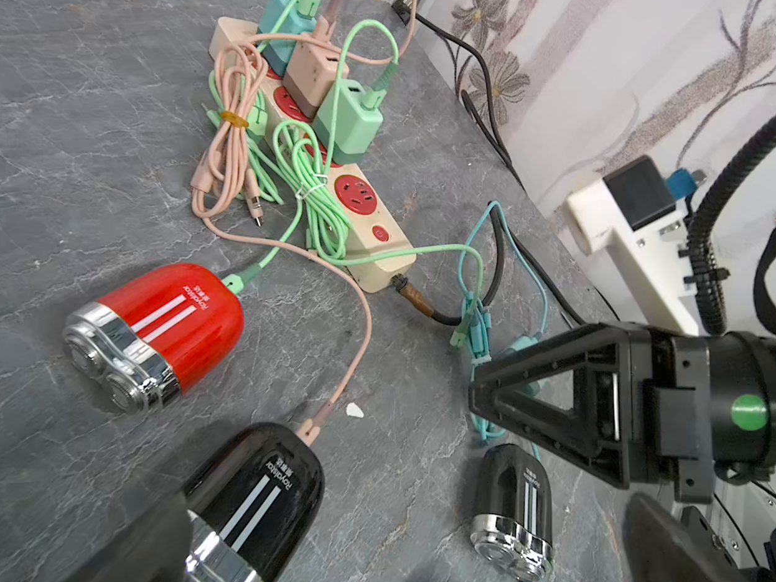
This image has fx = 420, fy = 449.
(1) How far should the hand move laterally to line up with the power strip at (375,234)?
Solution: Probably 2.8 centimetres left.
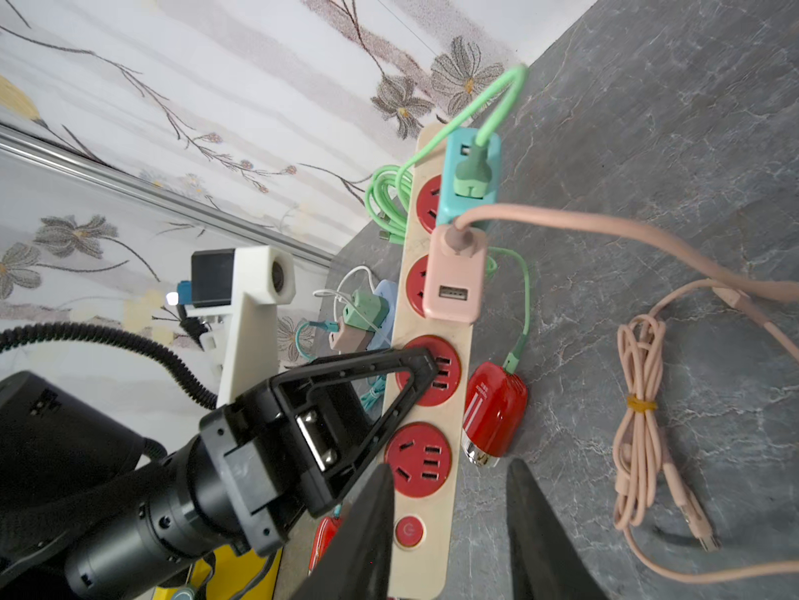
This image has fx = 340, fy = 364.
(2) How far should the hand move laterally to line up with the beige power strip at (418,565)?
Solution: Probably 1.3 centimetres left.
